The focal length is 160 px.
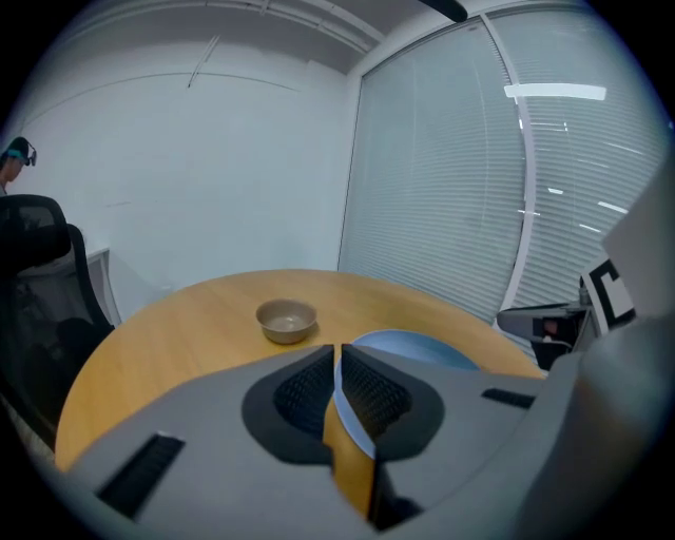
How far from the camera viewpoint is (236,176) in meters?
0.85

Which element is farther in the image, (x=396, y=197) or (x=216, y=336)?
(x=396, y=197)

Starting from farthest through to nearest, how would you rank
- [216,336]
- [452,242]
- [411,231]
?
[411,231]
[452,242]
[216,336]

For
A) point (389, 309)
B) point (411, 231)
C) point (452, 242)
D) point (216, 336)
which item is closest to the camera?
point (216, 336)

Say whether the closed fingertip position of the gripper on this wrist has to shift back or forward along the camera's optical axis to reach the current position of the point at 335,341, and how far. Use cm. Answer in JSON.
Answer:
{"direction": "forward", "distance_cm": 17.5}

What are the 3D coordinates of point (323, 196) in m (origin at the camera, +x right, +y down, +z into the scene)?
(-0.102, -0.530, 1.100)

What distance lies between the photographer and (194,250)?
852mm

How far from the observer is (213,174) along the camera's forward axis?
77.9 centimetres

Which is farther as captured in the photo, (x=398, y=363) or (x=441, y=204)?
(x=441, y=204)

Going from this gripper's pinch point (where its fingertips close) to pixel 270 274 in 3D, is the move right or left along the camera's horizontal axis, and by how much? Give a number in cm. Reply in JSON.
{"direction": "left", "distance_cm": 27.0}

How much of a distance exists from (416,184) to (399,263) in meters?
0.40

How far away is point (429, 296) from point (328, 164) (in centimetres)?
109.4

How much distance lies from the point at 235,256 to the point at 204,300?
0.74 m

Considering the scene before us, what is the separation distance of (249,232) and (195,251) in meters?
0.40

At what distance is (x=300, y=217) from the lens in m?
1.08

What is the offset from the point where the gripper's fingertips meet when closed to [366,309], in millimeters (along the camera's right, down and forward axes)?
(72, 58, 311)

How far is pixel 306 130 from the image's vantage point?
3.026ft

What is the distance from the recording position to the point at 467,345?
283mm

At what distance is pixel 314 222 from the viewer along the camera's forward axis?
3.693 ft

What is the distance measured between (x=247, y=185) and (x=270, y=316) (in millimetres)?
974

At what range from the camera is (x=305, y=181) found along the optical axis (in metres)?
1.03

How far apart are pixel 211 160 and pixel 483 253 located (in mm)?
1516

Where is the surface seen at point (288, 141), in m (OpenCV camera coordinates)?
(-0.340, -0.889, 0.909)

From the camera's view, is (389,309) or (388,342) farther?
(389,309)

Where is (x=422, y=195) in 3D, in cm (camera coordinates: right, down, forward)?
(39.2, -33.7, 64.0)

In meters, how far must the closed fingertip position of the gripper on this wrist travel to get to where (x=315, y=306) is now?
0.30

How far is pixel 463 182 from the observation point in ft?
1.57
